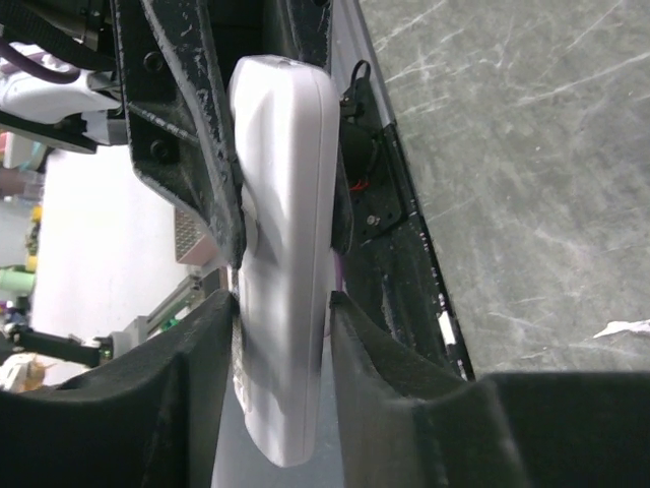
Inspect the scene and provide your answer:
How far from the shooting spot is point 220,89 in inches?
4.54

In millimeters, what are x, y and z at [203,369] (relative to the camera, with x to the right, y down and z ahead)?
(-27, 28, 97)

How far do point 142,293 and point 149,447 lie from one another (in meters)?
2.65

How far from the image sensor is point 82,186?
259.7 centimetres

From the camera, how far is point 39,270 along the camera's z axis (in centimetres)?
234.2

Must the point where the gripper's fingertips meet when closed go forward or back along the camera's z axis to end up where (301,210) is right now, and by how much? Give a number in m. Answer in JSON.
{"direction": "back", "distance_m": 0.042}

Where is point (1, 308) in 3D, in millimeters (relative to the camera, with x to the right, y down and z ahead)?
(-1952, 390, 2521)

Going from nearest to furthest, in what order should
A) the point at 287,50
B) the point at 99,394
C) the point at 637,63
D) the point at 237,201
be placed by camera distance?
the point at 99,394
the point at 237,201
the point at 287,50
the point at 637,63

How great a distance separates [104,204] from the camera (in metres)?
2.60

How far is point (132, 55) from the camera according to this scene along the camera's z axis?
14.1 cm

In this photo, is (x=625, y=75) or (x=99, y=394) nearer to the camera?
(x=99, y=394)

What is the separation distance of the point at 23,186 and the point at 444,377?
10.444ft

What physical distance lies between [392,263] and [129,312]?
2319 millimetres

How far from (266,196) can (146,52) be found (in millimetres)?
76

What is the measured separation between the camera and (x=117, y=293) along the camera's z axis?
8.031ft

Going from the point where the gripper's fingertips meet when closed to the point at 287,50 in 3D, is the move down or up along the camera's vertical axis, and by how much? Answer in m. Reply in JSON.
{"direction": "up", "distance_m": 0.076}

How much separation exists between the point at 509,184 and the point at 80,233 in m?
2.64

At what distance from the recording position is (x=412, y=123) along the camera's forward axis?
0.48 metres

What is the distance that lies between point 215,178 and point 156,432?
0.06 meters

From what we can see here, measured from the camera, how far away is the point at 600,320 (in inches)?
12.40

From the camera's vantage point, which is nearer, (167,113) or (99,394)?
(99,394)

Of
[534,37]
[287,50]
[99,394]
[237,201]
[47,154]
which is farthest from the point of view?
[47,154]

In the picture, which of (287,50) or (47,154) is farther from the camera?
(47,154)

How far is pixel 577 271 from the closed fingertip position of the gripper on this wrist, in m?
0.27

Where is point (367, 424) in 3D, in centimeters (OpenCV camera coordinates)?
(0.6, 2.7, 6.7)

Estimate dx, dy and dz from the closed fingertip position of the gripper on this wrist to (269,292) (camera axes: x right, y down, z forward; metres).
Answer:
(0.000, -0.005, -0.029)

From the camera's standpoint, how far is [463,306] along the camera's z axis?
39.9 cm
